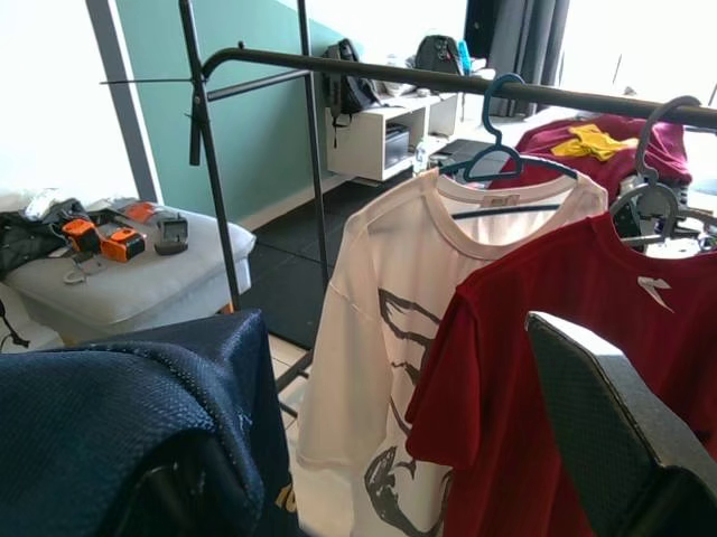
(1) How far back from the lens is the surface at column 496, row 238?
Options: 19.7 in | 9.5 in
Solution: 19.7 in
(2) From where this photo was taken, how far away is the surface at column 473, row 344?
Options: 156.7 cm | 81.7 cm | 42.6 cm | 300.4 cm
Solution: 42.6 cm
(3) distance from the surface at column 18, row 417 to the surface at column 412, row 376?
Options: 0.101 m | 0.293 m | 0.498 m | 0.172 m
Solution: 0.498 m
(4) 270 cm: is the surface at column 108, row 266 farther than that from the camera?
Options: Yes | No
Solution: No
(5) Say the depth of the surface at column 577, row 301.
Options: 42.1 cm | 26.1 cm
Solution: 42.1 cm
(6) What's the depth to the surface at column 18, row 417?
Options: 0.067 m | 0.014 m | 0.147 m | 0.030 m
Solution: 0.067 m
